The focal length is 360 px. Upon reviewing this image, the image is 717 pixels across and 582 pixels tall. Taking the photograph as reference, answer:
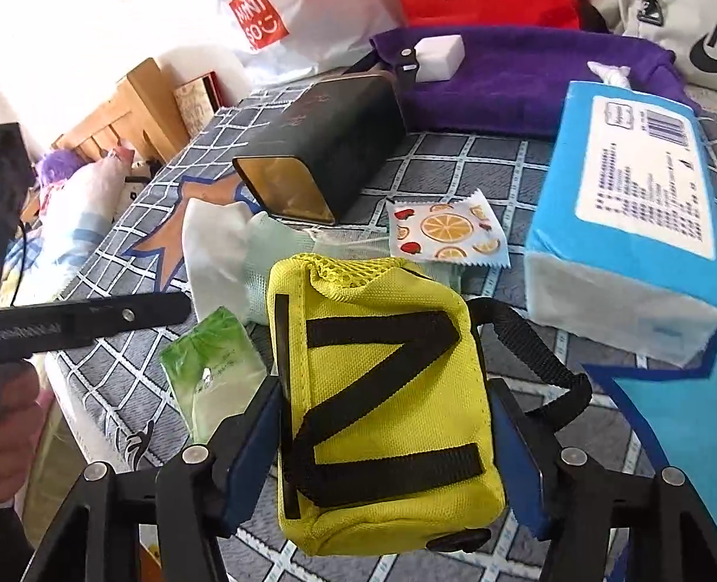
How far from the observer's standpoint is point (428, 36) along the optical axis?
37.3 centimetres

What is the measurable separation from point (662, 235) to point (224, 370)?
21.2cm

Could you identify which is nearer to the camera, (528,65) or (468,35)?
(528,65)

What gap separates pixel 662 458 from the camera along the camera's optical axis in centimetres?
10.0

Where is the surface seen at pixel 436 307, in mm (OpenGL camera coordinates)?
(26, -5, -119)

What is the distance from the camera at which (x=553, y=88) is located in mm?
262

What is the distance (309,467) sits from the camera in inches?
3.74

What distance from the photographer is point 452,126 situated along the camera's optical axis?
0.264 meters

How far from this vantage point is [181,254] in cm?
29.8

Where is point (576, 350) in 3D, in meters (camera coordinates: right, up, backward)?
(0.101, -0.028, -0.146)

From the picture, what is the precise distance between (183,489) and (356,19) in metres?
0.505

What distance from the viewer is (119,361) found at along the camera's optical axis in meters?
0.252

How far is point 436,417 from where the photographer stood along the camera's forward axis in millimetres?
102

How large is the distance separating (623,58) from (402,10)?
0.306m

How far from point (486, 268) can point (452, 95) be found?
0.149 metres

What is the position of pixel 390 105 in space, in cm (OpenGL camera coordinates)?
(2.3, 14.4, -25.7)

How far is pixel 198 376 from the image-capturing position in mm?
182

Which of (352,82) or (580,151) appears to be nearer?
(580,151)

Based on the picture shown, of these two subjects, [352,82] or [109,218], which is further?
[109,218]

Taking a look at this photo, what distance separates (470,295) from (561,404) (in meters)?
0.084

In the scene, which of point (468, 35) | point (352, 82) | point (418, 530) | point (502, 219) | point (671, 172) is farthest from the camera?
point (468, 35)

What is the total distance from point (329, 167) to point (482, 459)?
0.191 meters

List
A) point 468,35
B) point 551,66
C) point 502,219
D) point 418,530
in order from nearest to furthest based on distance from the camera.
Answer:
point 418,530
point 502,219
point 551,66
point 468,35
